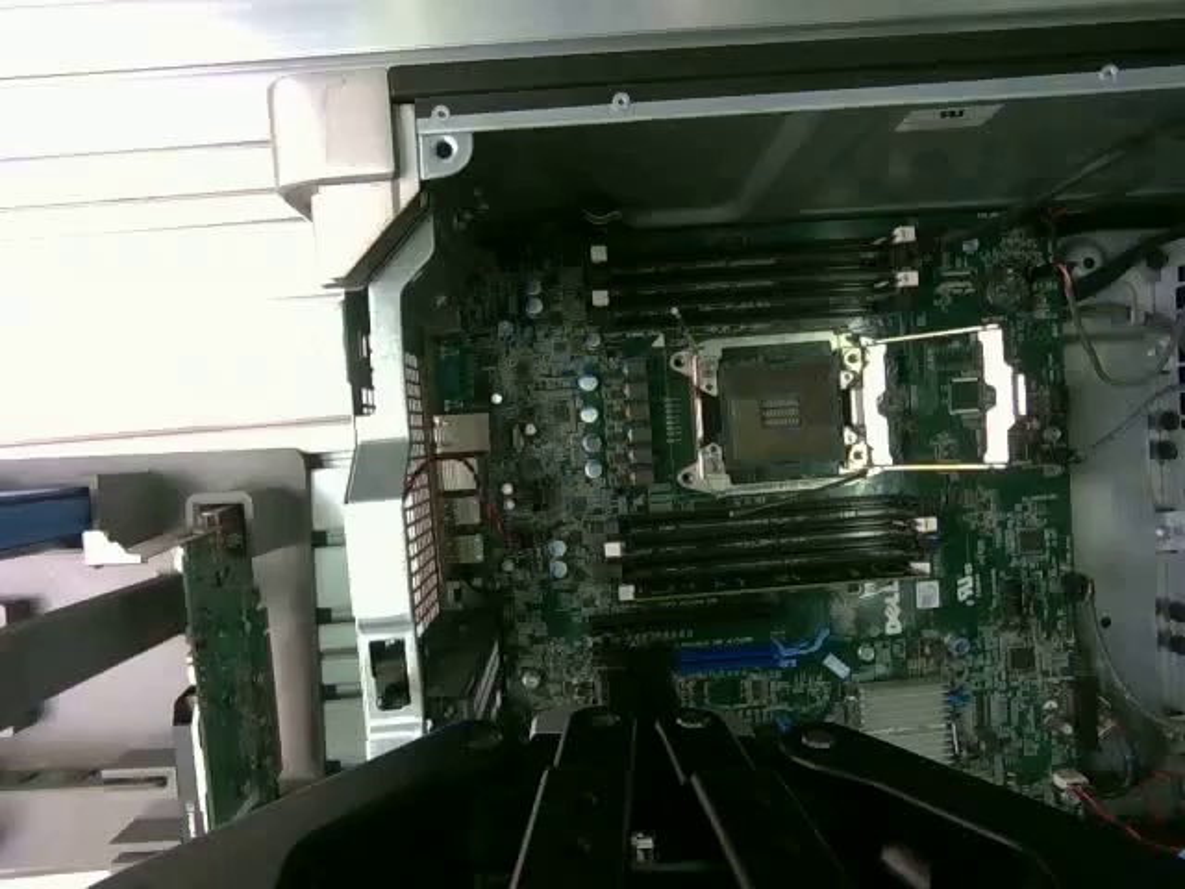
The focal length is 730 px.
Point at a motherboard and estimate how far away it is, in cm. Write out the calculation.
Pixel: (760, 454)
Endpoints: (449, 526), (1068, 505)
Span in pixels = √((1068 - 449)² + (526 - 505)²) = 619 px
True span ≈ 30.2 cm
Depth = focal length · true span / span in pixels = 730 · 30.2 / 619 = 35.6 cm
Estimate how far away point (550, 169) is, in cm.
26.5
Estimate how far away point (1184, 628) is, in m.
0.366
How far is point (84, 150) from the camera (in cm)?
36.4
